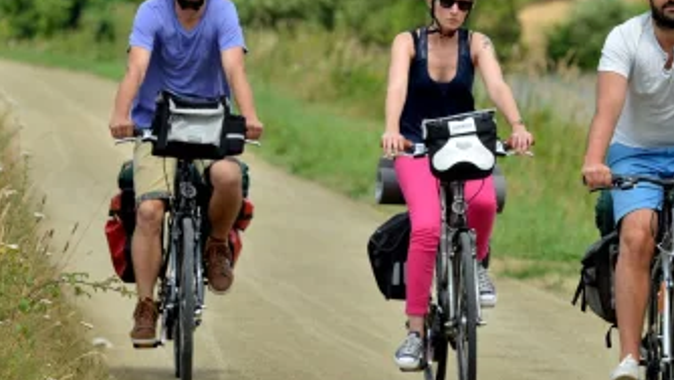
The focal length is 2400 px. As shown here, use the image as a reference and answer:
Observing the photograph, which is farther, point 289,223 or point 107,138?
point 107,138

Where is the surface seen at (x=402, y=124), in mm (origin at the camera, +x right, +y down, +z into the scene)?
(275, -275, 10041)

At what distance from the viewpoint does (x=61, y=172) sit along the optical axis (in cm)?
2084

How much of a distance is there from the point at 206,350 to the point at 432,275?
175 centimetres

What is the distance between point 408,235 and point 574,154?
1213 centimetres

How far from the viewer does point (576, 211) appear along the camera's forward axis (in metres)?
19.6

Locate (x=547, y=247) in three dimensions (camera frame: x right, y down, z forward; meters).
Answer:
(1.45, 0.39, 16.44)

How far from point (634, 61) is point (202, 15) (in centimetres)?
221

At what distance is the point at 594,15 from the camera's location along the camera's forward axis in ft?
234

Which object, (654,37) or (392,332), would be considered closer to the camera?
(654,37)

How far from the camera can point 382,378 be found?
10.6 metres

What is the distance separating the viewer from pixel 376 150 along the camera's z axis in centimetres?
2415

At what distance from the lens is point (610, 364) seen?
11.3 m

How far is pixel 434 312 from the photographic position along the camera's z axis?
10020 millimetres

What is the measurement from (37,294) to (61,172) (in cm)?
1075

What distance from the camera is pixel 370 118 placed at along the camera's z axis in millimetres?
30784

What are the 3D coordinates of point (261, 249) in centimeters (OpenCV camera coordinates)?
(-51, 40, 1619)

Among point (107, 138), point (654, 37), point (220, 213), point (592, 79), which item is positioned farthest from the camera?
point (592, 79)

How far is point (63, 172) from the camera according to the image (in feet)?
68.5

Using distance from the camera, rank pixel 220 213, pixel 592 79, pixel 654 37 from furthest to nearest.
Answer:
1. pixel 592 79
2. pixel 220 213
3. pixel 654 37

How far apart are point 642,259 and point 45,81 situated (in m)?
30.7

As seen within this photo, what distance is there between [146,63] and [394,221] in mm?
1309

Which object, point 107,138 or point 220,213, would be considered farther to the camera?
point 107,138
